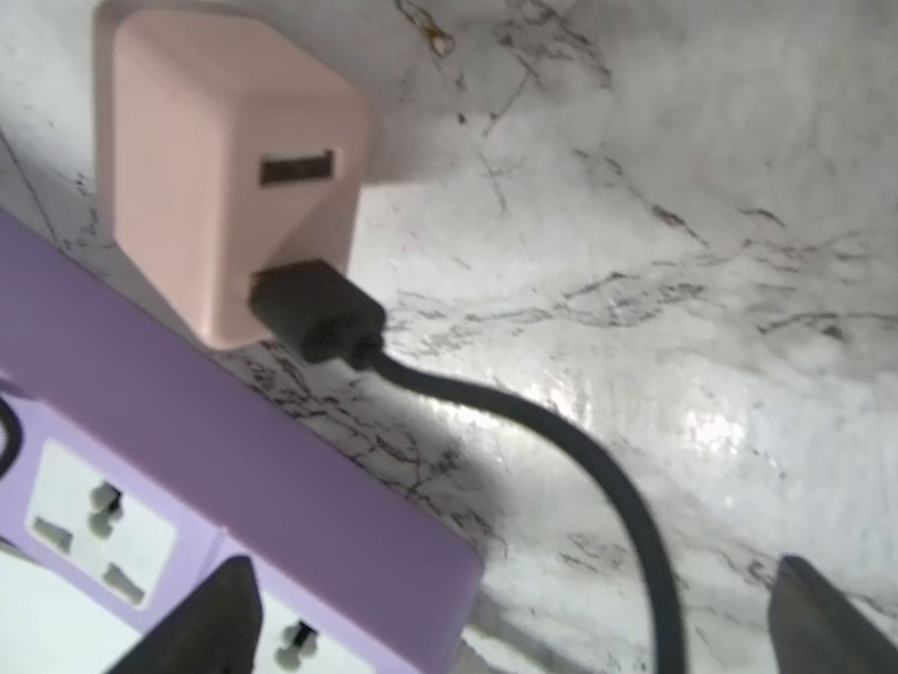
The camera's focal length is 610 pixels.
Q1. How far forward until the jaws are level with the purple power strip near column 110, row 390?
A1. about 4.4cm

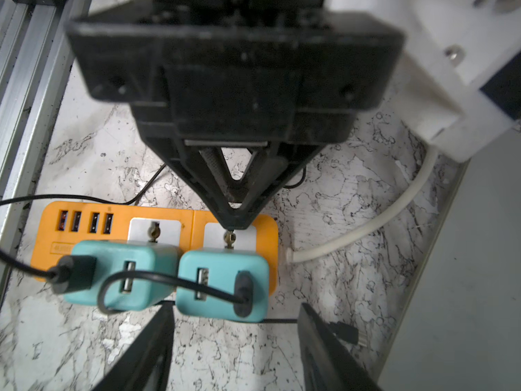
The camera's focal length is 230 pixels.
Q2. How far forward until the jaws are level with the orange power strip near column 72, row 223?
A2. about 6.3cm

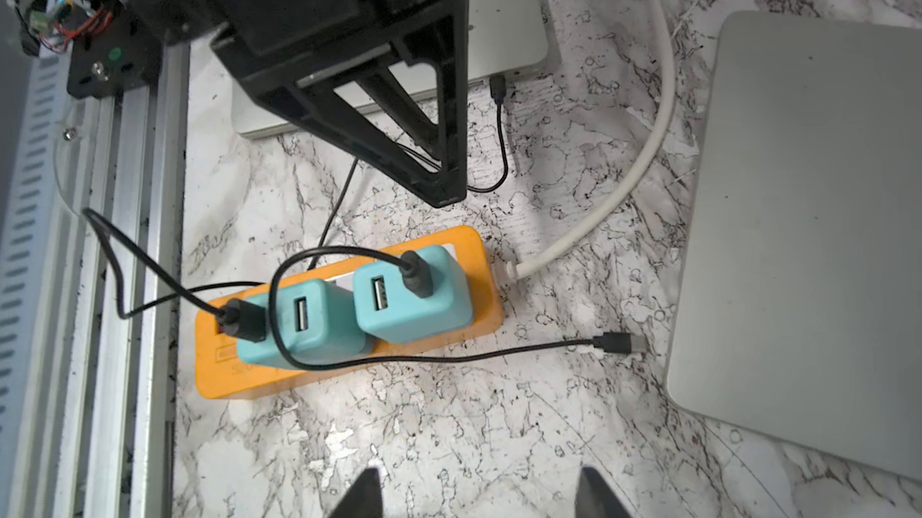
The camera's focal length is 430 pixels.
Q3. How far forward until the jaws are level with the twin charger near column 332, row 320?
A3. about 7.8cm

